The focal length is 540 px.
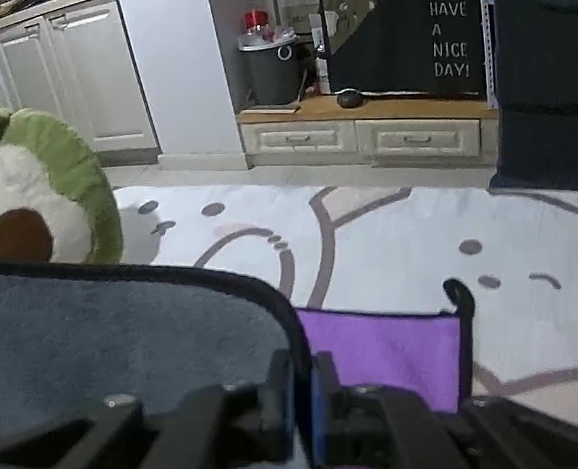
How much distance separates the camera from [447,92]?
1.967 meters

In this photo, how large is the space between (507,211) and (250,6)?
6.836 feet

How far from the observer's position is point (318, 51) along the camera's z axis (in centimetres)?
213.3

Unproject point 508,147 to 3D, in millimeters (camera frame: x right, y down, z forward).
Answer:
(465, -186, 1069)

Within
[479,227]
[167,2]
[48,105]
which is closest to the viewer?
[479,227]

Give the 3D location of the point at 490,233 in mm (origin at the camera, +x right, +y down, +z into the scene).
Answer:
(172, -1, 439)

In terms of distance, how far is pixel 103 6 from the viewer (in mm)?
2135

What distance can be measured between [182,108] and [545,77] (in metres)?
1.687

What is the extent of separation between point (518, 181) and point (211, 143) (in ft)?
5.140

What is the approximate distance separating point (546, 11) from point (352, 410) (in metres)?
1.021

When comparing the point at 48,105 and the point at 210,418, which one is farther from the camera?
the point at 48,105

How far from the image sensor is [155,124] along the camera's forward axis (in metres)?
2.405

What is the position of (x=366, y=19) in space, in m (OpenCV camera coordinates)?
(0.291, -0.818, 1.924)

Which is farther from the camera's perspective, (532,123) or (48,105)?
(48,105)

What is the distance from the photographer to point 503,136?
1063 mm

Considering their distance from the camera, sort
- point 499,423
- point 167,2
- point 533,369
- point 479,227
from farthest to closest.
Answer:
point 167,2 > point 479,227 > point 533,369 > point 499,423

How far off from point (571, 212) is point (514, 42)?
2.057ft

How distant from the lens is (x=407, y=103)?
2049 mm

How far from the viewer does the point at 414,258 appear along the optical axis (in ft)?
1.414

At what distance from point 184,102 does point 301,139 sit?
544mm

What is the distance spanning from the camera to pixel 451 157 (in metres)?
2.030

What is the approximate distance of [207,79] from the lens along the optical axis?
2182mm

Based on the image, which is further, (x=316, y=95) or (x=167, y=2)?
(x=316, y=95)
